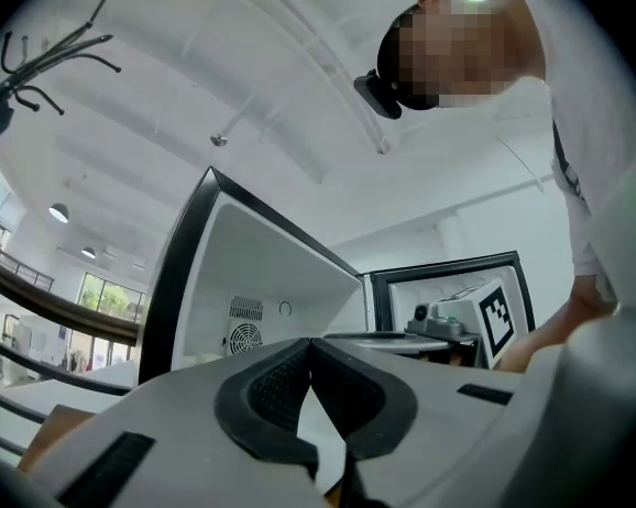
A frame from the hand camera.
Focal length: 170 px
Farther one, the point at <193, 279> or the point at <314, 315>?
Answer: the point at <314, 315>
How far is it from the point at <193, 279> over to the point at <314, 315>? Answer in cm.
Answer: 40.6 cm
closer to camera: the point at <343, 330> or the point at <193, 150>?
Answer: the point at <343, 330>
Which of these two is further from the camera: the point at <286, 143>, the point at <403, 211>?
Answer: the point at <286, 143>
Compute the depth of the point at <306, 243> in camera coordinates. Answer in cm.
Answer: 26.2 cm
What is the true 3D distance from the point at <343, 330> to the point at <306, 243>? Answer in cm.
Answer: 28.9 cm
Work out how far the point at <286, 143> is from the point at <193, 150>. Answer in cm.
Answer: 195.3 cm
